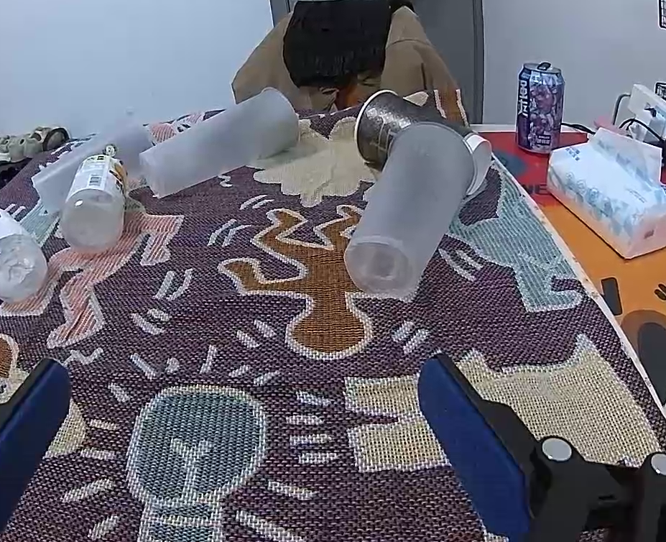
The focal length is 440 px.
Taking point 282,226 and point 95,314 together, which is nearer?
point 95,314

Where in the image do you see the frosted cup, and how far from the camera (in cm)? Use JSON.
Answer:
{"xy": [407, 213], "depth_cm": 32.2}

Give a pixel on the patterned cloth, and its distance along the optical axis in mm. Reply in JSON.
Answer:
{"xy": [207, 315], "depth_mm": 319}

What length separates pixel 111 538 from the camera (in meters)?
0.177

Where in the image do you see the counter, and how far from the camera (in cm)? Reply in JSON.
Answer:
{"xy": [593, 315], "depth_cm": 29.0}

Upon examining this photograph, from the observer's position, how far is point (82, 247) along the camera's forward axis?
0.370 meters

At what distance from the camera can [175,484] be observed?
20.9cm

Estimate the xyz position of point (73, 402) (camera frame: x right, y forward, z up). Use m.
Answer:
(-0.167, 0.247, -0.092)

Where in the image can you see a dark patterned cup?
[393, 131]

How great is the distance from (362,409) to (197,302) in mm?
156

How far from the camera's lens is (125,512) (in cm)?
19.1

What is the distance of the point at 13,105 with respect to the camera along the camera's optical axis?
5.338ft

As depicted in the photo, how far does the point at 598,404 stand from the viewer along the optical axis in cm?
23.1

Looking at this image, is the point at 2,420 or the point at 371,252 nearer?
the point at 2,420

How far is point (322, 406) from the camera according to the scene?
0.254m

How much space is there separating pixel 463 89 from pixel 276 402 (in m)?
1.902

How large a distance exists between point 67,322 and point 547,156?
0.596 m

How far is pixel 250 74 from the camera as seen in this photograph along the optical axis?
1.092 m

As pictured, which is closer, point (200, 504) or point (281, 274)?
point (200, 504)

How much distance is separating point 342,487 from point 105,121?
80.01 inches

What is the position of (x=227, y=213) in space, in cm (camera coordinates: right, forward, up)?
(-10.8, 44.3, 5.9)
